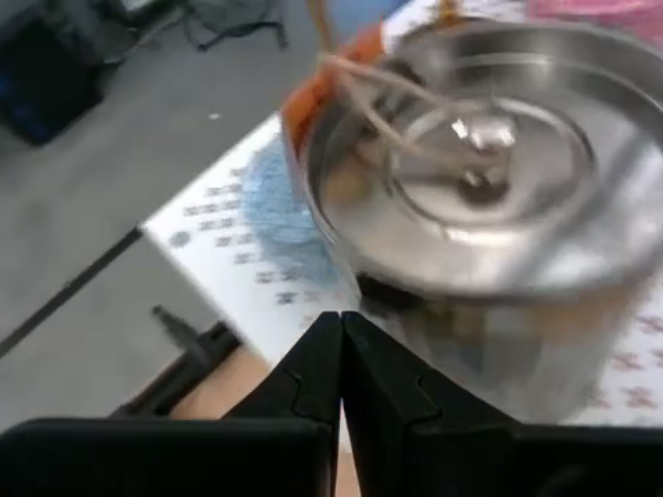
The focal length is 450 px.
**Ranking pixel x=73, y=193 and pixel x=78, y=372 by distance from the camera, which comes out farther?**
pixel x=73, y=193

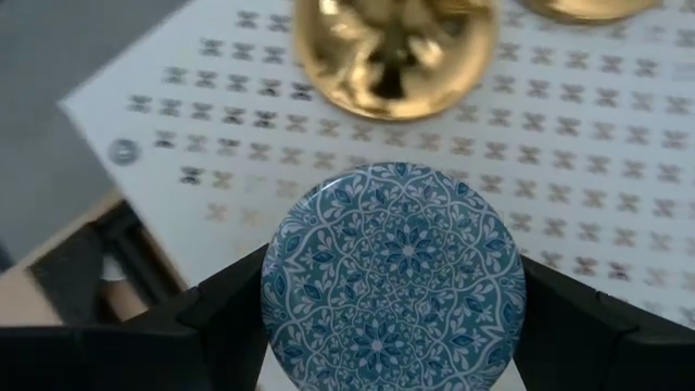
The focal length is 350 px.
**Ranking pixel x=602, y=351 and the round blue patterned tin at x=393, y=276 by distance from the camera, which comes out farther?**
the round blue patterned tin at x=393, y=276

